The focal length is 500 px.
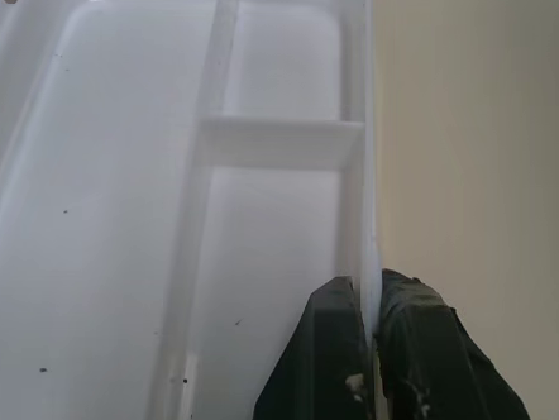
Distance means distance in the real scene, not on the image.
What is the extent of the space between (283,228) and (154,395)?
0.046 m

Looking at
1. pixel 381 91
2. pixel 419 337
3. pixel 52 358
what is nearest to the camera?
pixel 419 337

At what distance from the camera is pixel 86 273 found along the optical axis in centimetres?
11.6

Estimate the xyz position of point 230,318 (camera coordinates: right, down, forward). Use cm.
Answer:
(-1.0, 2.3, 10.8)

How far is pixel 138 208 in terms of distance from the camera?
12.3 cm

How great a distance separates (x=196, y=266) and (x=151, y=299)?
12 mm

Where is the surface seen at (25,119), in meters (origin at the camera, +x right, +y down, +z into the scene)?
(-0.065, -0.023, 0.136)

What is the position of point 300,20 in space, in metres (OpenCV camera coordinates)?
(0.007, -0.057, 0.157)

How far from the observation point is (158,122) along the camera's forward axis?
0.136 metres

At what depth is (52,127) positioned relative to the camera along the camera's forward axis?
136mm

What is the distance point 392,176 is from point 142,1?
0.313ft

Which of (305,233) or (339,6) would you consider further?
(339,6)

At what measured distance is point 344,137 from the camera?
0.133m

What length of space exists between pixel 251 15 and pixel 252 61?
0.018m

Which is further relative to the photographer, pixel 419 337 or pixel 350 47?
pixel 350 47

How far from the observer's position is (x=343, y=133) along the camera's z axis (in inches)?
5.23

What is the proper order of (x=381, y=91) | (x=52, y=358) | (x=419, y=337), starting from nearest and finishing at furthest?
(x=419, y=337) < (x=52, y=358) < (x=381, y=91)

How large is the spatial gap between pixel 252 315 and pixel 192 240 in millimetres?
23

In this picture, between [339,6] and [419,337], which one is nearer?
[419,337]

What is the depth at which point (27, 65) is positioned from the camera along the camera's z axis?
0.142 m

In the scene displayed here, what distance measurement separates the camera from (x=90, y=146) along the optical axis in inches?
5.22

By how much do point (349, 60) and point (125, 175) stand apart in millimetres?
73

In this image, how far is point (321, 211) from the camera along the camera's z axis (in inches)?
4.85
